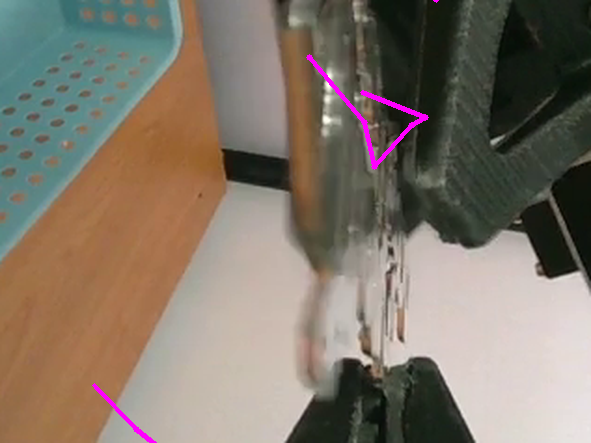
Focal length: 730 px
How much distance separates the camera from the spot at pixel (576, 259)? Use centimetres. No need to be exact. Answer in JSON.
{"answer_cm": 19}
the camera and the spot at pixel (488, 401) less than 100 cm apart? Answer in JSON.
{"answer": true}
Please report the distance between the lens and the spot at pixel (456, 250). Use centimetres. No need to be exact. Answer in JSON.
{"answer_cm": 84}
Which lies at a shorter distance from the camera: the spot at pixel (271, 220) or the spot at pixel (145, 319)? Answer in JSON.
{"answer": "spot at pixel (145, 319)"}
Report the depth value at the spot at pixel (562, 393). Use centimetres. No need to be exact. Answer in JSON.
{"answer_cm": 72}
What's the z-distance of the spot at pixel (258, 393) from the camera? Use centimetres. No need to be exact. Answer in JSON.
{"answer_cm": 75}
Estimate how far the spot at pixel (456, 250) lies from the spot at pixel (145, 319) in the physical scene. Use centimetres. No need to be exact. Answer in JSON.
{"answer_cm": 35}
